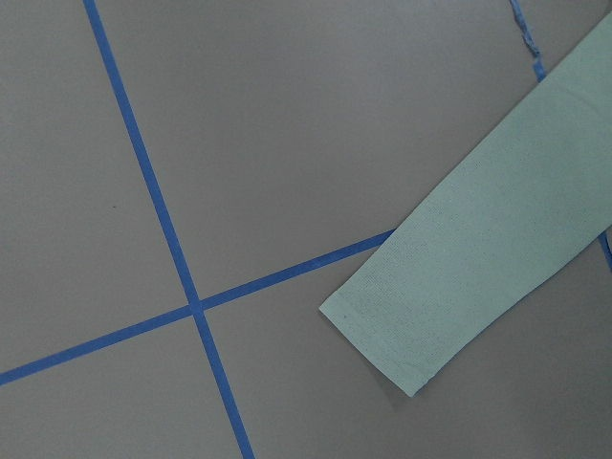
depth at the spot at (120,413): 402 millimetres.
viewer distance to the spot at (403,362): 422 millimetres.
the spot at (267,306) z distance from camera: 418 millimetres.
depth to the spot at (345,386): 420 millimetres.
the spot at (533,394) distance to camera: 434 millimetres.
the spot at (97,357) distance from viewpoint: 403 millimetres.
